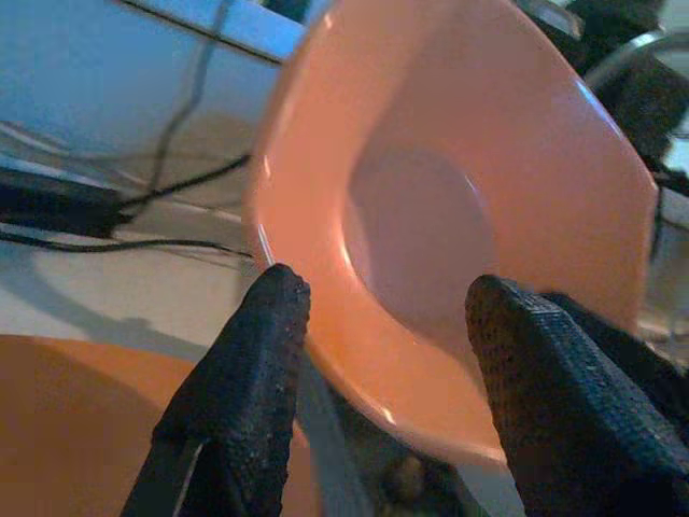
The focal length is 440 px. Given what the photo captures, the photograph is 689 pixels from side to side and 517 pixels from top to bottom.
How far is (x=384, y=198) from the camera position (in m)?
0.230

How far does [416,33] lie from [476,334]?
170 mm

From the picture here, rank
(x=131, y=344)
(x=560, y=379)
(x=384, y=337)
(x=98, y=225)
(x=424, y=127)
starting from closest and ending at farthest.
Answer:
(x=560, y=379), (x=384, y=337), (x=424, y=127), (x=131, y=344), (x=98, y=225)

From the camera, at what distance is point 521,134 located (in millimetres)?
247

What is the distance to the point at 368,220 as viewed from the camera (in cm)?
22.4

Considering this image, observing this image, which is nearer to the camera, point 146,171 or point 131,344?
point 131,344

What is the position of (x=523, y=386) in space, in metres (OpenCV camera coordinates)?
(0.030, 0.020, 0.072)

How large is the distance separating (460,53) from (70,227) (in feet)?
1.171

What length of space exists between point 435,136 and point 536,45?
70mm

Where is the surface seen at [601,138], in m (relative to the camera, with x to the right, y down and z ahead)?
(0.144, -0.072, 0.242)

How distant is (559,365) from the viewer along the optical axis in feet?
0.212

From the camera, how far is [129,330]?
0.970ft

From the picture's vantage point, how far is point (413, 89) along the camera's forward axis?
0.735 ft

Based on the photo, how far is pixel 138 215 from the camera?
0.431m

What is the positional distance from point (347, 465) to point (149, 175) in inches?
13.29

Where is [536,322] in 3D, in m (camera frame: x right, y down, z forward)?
(0.032, 0.010, 0.073)

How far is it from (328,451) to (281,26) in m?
0.371

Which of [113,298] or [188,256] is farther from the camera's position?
[188,256]

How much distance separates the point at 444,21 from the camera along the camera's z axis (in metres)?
0.212

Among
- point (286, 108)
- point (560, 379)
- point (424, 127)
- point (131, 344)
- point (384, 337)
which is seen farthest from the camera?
point (131, 344)

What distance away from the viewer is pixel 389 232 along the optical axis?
22.9 centimetres

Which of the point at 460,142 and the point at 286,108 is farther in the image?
the point at 460,142

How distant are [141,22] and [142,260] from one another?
21.2 cm
